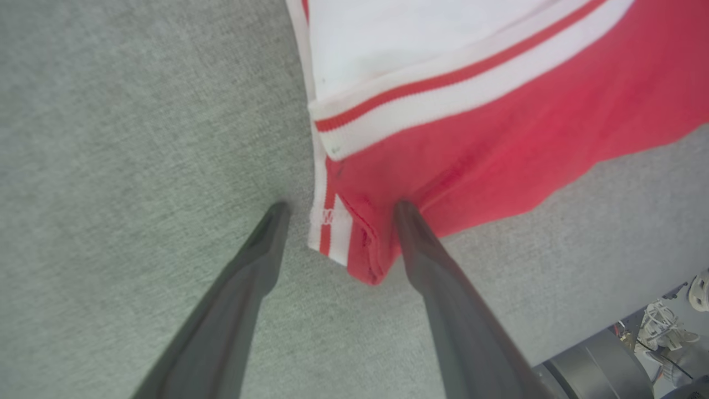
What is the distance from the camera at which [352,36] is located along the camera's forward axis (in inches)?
3.26

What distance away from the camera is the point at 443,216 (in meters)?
0.11

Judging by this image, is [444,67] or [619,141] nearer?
[444,67]

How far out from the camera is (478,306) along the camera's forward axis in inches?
2.46

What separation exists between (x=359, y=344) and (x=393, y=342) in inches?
0.65

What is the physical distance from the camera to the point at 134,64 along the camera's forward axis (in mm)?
81

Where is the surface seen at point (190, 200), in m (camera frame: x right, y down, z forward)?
(-0.058, 0.004, 0.094)

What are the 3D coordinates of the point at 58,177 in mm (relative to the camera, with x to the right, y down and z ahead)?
(-100, -4, 86)

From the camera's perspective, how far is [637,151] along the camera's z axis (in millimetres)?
111

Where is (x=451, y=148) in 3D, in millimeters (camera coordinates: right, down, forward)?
(35, -15, 98)

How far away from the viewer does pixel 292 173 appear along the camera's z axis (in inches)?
3.82

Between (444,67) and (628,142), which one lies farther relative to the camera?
(628,142)

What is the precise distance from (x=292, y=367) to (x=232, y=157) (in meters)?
0.10

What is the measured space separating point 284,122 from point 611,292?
0.20m

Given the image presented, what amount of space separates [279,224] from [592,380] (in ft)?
1.41

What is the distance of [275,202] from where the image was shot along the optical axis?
99 mm

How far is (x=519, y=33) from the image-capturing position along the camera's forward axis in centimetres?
8.7

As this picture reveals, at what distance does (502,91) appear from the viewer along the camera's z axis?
92 millimetres

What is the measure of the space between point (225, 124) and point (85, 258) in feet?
0.24

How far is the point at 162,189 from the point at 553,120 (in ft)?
0.47
